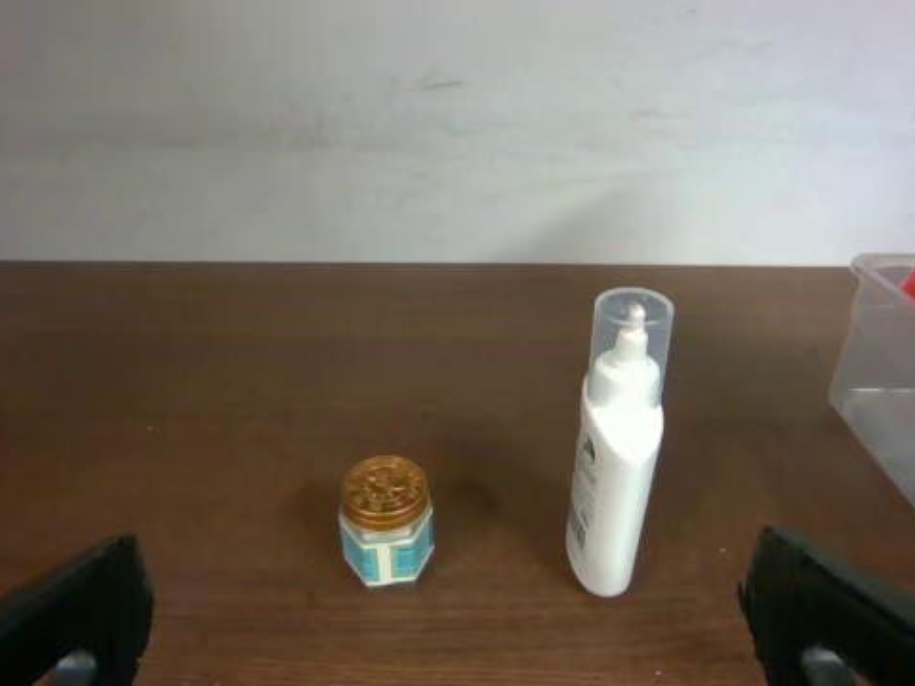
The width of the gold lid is 3.8 cm.
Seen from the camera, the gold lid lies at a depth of 27.4 cm.
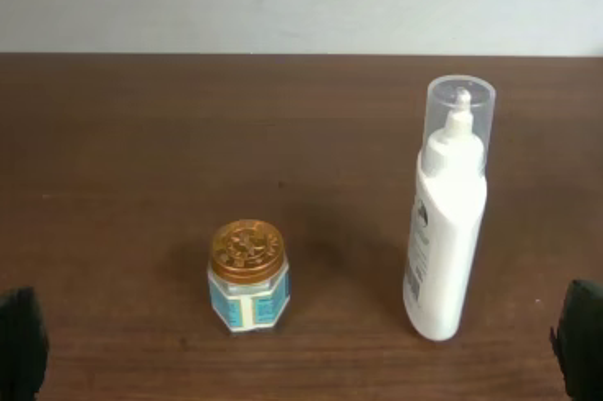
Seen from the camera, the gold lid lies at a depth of 27.4 cm.
